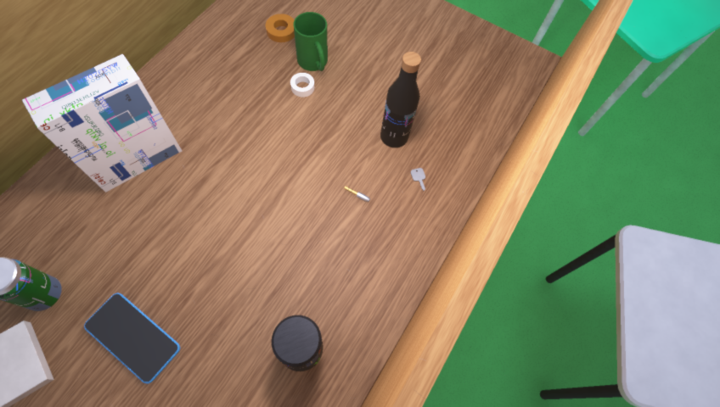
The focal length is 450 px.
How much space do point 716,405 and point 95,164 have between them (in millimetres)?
1365

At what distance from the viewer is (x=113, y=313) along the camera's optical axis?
76.3 cm

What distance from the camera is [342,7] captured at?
109.2 cm

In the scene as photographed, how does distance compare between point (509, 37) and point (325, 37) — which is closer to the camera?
point (325, 37)

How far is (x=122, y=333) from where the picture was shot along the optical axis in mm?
750

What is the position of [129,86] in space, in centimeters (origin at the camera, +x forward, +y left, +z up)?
(70.5, 36.0, 18.4)

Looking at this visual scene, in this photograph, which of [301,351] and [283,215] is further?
[283,215]

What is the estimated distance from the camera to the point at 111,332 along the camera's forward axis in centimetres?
75.0

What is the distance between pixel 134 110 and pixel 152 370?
0.428m

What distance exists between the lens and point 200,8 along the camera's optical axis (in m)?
1.411

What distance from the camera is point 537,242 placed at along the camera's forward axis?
162.7 cm

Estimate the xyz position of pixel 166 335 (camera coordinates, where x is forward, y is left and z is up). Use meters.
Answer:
(0.753, 0.322, -0.220)

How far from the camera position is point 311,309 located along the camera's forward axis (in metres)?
0.792

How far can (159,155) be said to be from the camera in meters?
0.874

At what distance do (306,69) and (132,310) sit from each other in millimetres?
600

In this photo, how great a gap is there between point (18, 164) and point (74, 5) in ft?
1.391

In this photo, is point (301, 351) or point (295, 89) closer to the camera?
point (301, 351)
